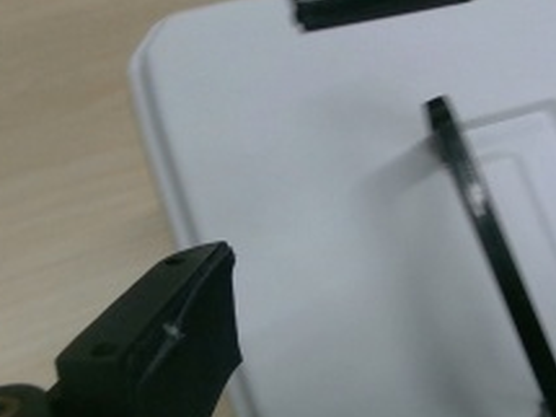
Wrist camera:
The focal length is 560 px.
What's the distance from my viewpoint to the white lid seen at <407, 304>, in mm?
167
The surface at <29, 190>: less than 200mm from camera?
nope
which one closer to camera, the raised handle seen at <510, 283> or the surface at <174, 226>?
raised handle seen at <510, 283>
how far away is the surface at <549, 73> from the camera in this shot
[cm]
19.5
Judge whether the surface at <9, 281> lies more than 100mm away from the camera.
yep
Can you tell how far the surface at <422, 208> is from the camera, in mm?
176
